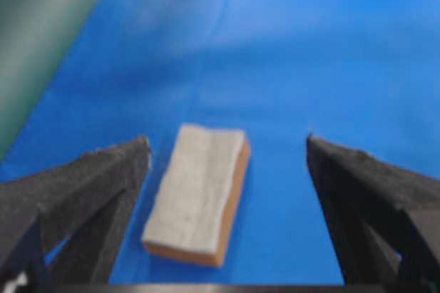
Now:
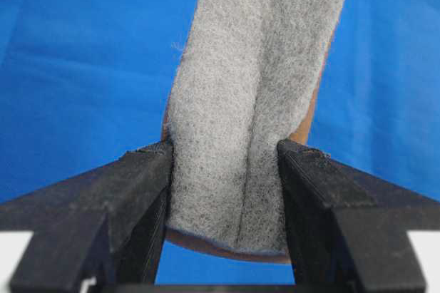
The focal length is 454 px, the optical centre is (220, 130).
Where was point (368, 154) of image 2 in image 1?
out of view
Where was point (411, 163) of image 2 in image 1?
out of view
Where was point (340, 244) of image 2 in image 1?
on the gripper
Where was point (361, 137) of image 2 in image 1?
out of view
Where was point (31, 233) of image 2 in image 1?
moved
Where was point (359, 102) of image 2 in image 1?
out of view
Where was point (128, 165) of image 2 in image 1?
on the gripper
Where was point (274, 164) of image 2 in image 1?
moved
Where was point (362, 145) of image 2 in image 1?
out of view
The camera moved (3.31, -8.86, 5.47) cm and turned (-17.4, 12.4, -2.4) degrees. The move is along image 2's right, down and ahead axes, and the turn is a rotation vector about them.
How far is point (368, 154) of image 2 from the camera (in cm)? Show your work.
In image 1: out of view, so can't triangulate
Estimated depth ≈ 31.6 cm
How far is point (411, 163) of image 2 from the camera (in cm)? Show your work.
In image 1: out of view, so can't triangulate
Estimated depth ≈ 31.6 cm
